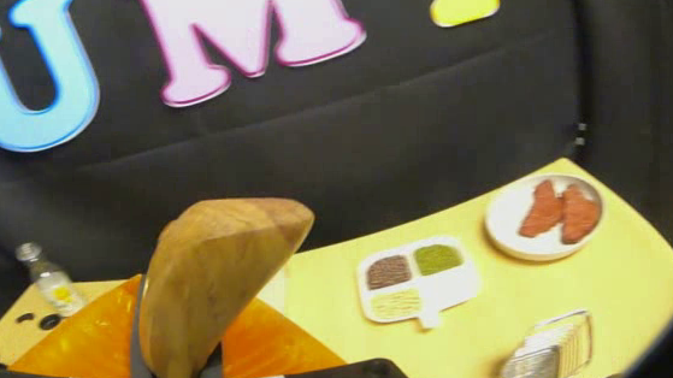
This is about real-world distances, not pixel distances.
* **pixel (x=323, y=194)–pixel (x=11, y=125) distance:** 612 mm
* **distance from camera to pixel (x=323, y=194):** 725 mm
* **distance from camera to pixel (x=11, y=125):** 515 mm
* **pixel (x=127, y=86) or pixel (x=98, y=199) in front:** Pixel (x=127, y=86)
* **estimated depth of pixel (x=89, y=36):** 487 mm
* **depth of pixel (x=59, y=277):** 534 mm
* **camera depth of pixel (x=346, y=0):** 576 mm
